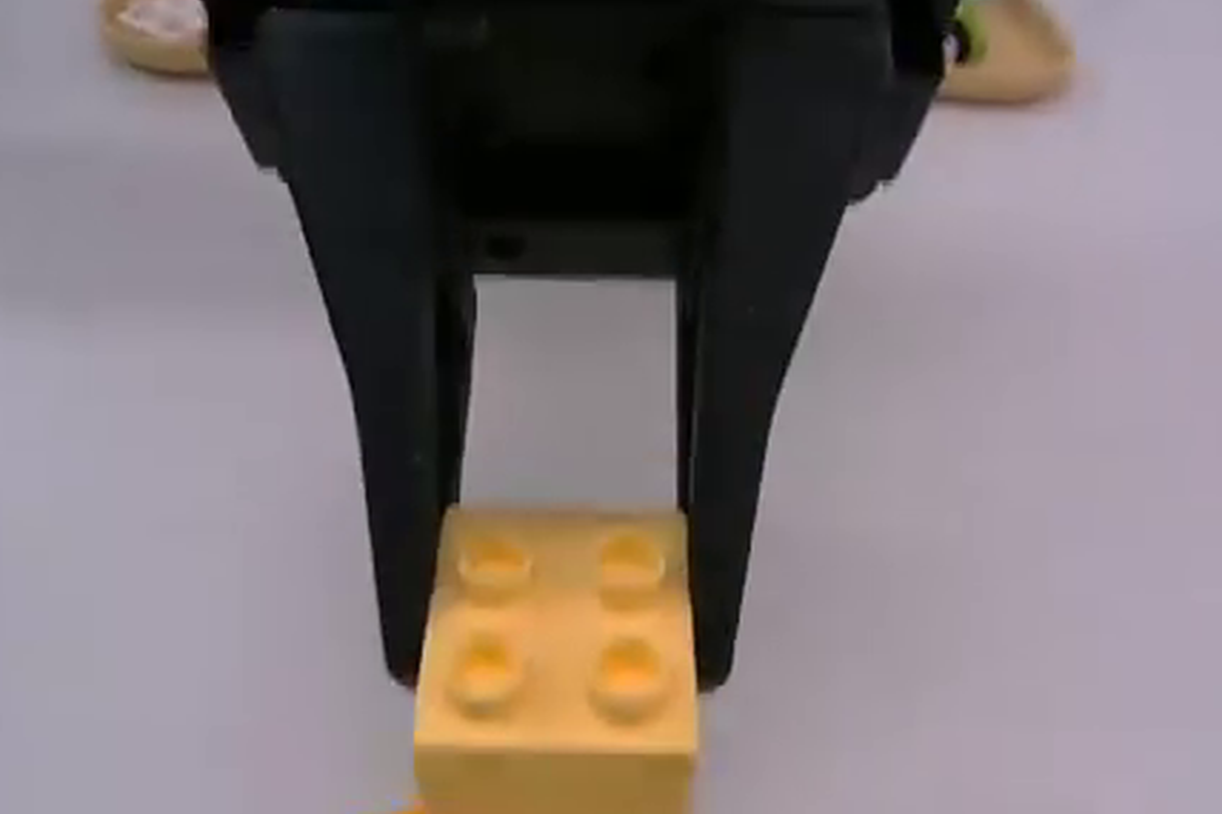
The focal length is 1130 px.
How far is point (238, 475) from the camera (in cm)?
27.3
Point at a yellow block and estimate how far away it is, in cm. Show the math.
Pixel: (555, 718)
Opposite edges: (421, 668), (695, 672)
Apparent span = sqrt((695 - 421)**2 + (672 - 668)**2) = 274 px
Real span ~ 3.2 cm
Depth = focal length * real span / apparent span = 1130 * 3.2 / 274 = 13.2 cm
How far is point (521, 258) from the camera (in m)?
0.182
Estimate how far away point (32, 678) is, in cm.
22.9
